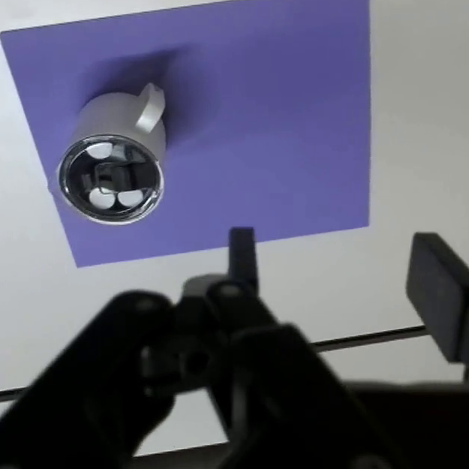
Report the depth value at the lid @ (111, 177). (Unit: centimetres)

45.2 centimetres

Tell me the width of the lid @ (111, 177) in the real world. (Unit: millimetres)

82 millimetres

